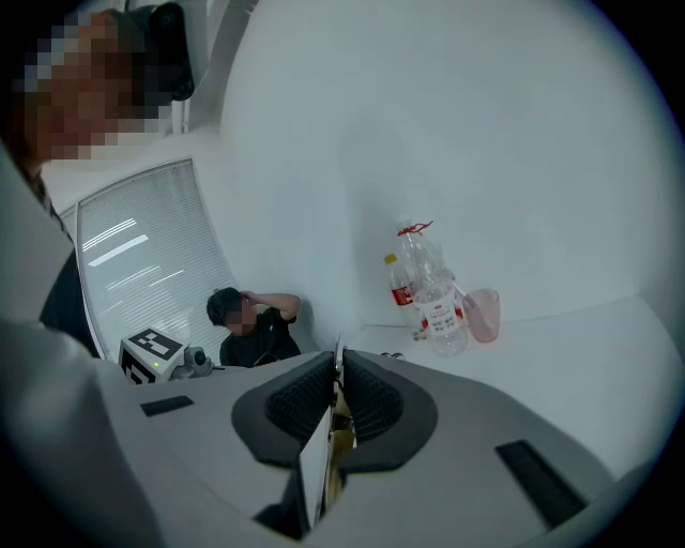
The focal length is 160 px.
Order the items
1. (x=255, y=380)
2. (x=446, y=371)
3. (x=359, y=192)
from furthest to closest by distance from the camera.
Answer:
(x=359, y=192), (x=446, y=371), (x=255, y=380)

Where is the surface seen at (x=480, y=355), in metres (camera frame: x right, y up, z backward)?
(0.240, -0.146, -0.208)

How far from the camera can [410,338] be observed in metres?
0.354

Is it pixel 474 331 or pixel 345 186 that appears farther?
pixel 345 186

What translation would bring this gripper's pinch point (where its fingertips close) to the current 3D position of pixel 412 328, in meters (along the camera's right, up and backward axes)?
(0.189, -0.092, -0.273)

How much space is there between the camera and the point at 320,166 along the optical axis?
15.88 inches

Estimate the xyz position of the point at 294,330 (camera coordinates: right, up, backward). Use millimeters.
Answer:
(-276, -351, -909)

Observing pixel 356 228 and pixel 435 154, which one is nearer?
pixel 435 154

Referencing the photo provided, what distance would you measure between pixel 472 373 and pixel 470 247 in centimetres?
22.1

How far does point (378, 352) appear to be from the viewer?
0.364m

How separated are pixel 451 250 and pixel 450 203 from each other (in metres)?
0.090

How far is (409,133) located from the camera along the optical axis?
0.781 ft

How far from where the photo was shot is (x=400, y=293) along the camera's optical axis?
0.340 meters

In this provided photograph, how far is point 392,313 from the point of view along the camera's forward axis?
43.9 centimetres

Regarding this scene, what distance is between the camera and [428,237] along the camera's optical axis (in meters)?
0.296

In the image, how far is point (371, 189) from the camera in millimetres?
347

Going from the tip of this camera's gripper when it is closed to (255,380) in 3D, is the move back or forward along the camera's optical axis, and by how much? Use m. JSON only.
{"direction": "back", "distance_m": 0.048}

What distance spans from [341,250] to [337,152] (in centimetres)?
27.4

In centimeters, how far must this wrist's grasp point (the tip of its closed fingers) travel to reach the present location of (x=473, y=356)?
27.9

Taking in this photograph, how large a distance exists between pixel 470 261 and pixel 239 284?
1265 millimetres

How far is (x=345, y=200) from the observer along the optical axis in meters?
0.408

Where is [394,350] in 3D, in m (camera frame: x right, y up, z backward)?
(0.124, -0.185, -0.345)

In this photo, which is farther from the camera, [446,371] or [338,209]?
[338,209]

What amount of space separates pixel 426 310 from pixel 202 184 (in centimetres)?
165.8

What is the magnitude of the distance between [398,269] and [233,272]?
1143 millimetres

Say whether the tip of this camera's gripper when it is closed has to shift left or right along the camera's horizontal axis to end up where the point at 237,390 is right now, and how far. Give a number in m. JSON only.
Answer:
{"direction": "left", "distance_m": 0.037}

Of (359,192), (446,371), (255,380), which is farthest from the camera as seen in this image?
(359,192)
